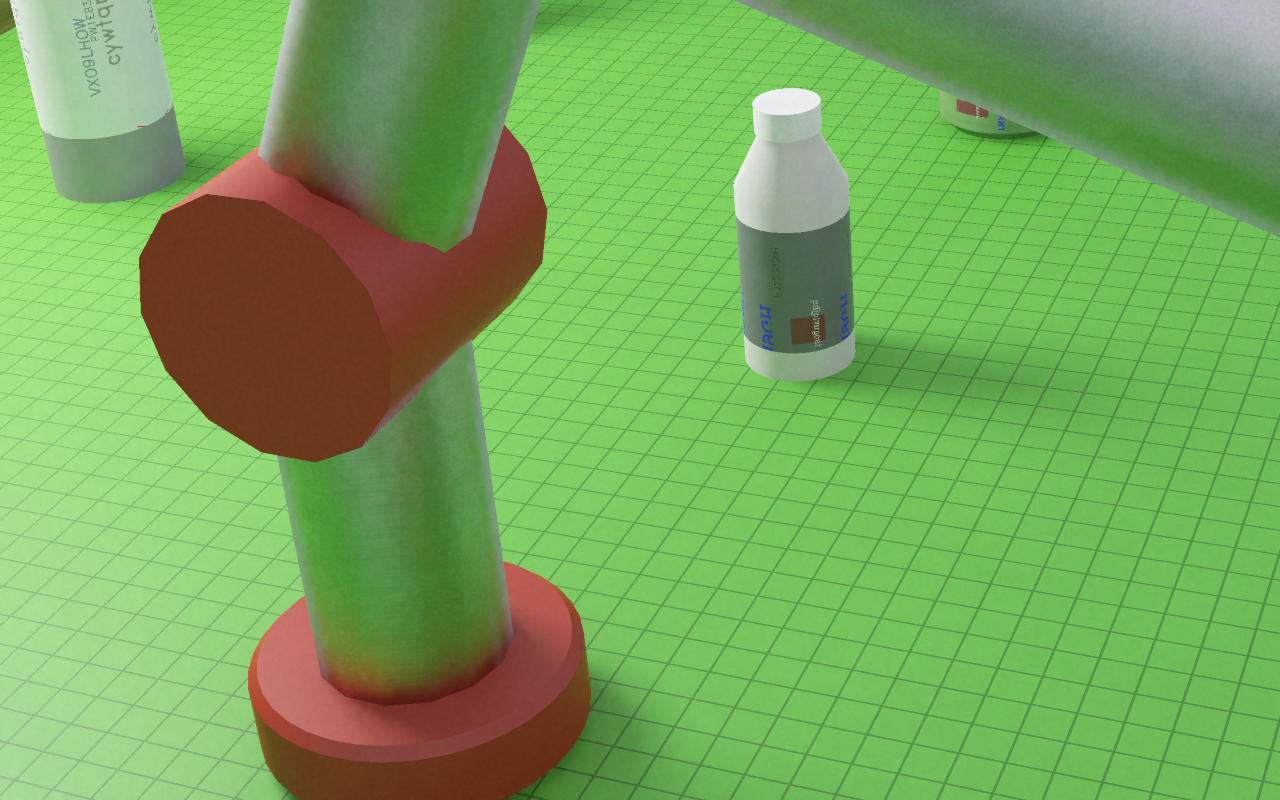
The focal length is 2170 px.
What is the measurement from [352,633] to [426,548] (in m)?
0.045

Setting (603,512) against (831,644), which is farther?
(603,512)

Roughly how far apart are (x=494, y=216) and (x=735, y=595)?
0.224 metres

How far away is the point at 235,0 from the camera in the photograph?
1525mm

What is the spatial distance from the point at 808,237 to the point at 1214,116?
47.7 centimetres

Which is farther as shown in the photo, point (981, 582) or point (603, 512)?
point (603, 512)

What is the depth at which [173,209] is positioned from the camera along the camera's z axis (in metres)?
0.665

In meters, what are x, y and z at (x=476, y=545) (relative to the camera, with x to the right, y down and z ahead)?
(-0.056, 0.050, 0.748)

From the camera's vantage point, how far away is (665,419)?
0.983m

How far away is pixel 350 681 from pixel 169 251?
6.91 inches

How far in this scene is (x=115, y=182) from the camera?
4.058 feet

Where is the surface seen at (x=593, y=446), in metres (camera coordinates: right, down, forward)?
(-0.021, 0.021, 0.968)

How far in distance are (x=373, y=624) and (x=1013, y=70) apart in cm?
33.0

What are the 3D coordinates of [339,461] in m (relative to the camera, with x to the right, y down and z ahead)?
(-0.098, 0.020, 0.711)

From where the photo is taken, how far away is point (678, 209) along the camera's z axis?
117.1 cm

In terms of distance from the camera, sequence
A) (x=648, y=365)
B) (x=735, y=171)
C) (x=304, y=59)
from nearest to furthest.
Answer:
(x=304, y=59) → (x=648, y=365) → (x=735, y=171)

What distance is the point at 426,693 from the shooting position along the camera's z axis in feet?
2.493

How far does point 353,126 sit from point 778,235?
14.06 inches

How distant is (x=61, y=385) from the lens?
105.9cm

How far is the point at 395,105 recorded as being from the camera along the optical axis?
0.632m

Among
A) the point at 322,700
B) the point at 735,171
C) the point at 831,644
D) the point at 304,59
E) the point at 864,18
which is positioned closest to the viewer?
the point at 864,18

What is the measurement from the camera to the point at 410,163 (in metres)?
0.647

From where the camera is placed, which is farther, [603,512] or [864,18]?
[603,512]
